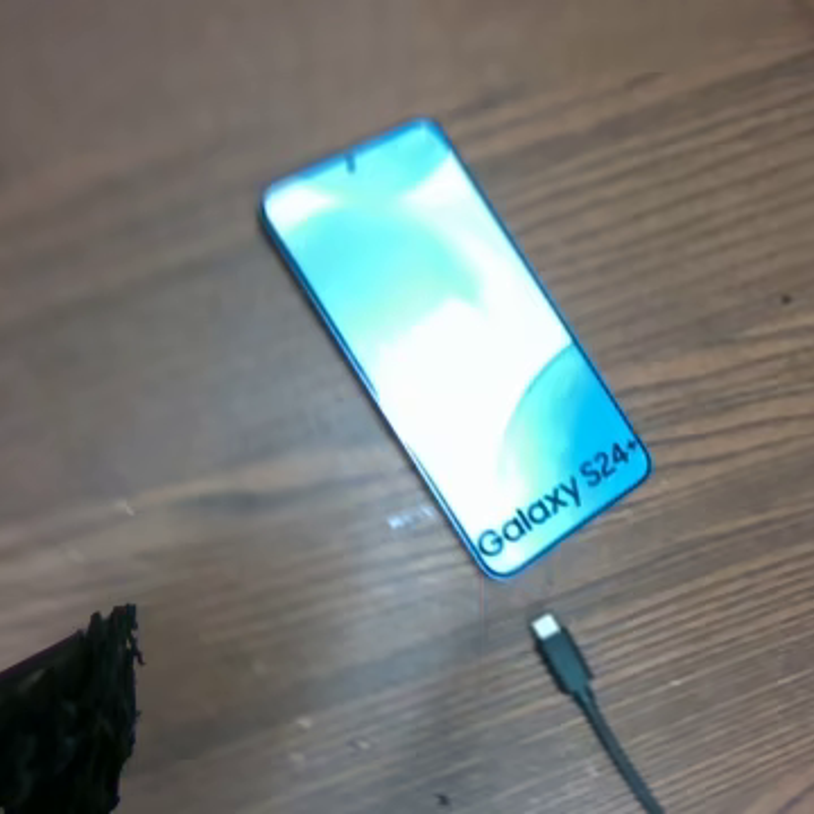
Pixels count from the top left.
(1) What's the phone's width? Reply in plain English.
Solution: I'd say 75 millimetres.
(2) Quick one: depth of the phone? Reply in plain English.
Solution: Maybe 260 millimetres.
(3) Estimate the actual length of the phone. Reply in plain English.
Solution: Roughly 158 millimetres.
